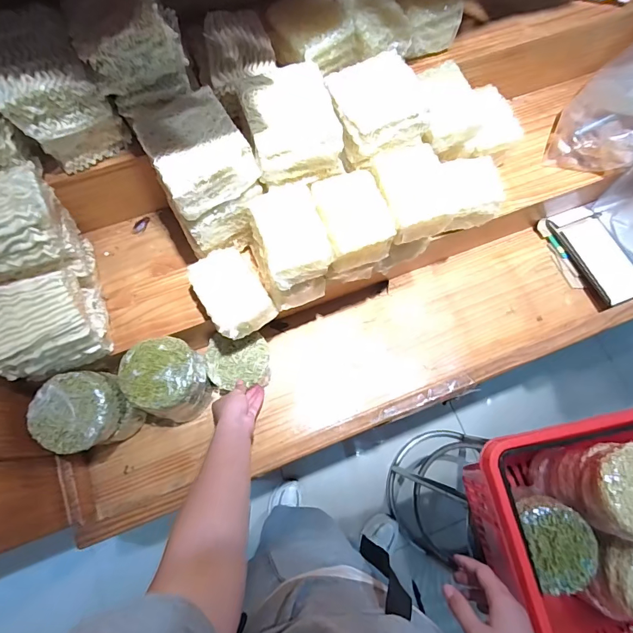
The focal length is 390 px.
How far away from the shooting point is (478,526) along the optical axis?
0.662 m

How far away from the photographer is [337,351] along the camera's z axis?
77.1 centimetres

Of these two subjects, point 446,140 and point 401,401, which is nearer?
point 446,140

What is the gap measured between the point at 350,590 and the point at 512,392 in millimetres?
1183

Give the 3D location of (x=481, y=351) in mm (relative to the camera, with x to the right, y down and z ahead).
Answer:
(322, 69, 768)

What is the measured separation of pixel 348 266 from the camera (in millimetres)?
573

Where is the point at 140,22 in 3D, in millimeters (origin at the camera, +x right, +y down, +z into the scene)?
(-195, -327, 436)

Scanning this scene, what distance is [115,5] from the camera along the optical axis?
1.483ft

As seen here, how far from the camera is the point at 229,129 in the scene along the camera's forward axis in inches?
19.12

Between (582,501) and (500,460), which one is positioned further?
(582,501)

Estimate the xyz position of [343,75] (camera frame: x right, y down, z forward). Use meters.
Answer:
(0.037, -0.334, 0.545)

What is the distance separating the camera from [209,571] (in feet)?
1.024

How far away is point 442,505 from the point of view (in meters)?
1.299

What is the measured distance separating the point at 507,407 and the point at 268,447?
1.034 m

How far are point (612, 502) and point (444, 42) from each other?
0.702 meters

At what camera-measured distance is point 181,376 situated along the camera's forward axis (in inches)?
22.95

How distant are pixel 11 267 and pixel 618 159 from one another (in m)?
0.988

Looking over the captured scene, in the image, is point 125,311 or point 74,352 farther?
point 125,311

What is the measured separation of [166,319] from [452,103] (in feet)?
1.845

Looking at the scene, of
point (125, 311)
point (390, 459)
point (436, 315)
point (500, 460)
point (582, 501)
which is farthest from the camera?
point (390, 459)

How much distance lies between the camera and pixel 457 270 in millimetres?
826

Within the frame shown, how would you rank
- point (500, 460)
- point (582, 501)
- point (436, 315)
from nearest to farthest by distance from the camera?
point (500, 460) < point (582, 501) < point (436, 315)

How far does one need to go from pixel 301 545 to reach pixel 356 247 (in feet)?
1.400
